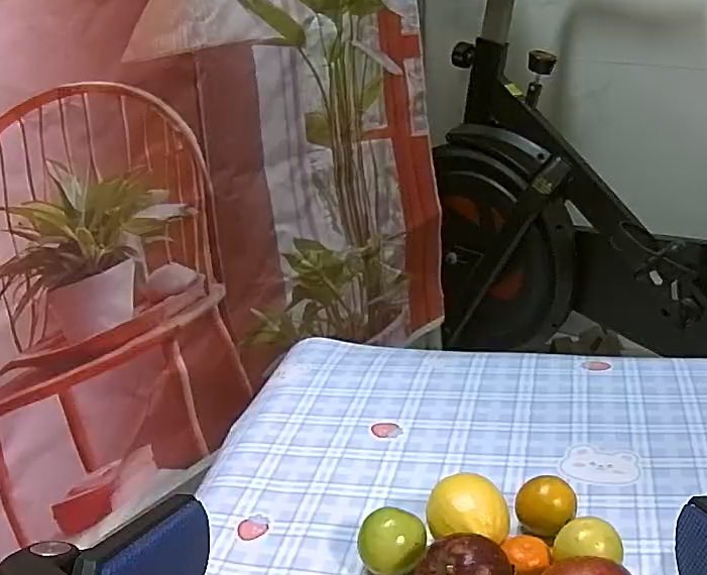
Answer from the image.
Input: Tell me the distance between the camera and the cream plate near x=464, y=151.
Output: I don't see any cream plate in this image.
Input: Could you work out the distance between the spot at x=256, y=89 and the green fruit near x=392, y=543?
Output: 72.3 cm
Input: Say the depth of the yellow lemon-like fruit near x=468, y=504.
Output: 42.8 cm
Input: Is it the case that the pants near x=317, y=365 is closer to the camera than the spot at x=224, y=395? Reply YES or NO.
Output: The camera can't see the pants from here.
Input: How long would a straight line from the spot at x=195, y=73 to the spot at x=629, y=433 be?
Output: 67.4 cm
